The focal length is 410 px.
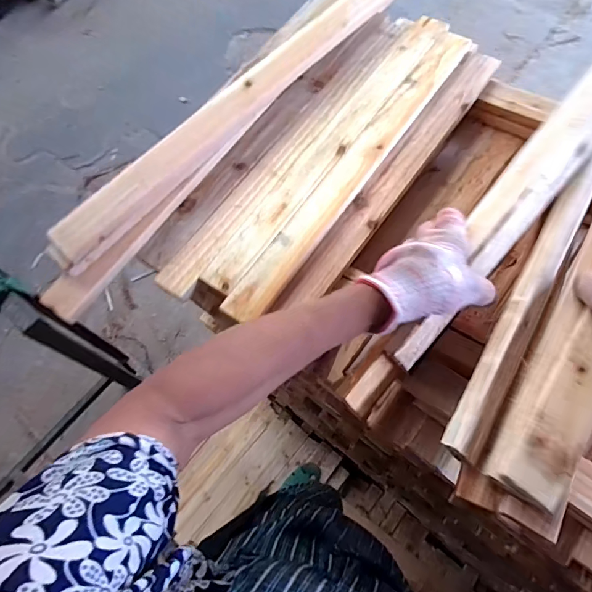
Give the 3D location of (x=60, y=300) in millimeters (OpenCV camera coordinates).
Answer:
(-250, 5, 430)

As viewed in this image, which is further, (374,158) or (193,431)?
(374,158)

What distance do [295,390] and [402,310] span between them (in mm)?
488

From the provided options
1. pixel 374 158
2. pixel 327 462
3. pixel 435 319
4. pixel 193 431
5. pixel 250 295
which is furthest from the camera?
pixel 327 462

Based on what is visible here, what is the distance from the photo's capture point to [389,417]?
1.391ft

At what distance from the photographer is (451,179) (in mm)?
535

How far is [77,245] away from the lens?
42.0 cm

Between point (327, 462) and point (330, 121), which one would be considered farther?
point (327, 462)

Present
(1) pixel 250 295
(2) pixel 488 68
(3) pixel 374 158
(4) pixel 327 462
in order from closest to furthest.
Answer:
(1) pixel 250 295
(3) pixel 374 158
(2) pixel 488 68
(4) pixel 327 462

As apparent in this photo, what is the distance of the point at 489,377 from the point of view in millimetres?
344

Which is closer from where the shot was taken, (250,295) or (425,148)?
(250,295)

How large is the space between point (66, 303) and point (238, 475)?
0.959 m

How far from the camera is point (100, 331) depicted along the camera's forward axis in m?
2.040

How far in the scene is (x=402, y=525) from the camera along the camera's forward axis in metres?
1.184

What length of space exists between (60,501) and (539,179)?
462 mm

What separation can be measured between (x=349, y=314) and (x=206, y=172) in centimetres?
27.0

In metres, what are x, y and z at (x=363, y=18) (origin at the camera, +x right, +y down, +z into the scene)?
(0.087, -0.358, 0.523)

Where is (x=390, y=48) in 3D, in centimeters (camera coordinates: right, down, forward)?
(12.9, -33.9, 55.5)

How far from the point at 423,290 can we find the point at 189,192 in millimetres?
300

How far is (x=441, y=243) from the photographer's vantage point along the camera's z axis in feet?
1.191

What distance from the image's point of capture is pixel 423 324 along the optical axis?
373mm

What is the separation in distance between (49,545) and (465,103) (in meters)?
0.596

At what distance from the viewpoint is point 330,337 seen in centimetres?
33.3
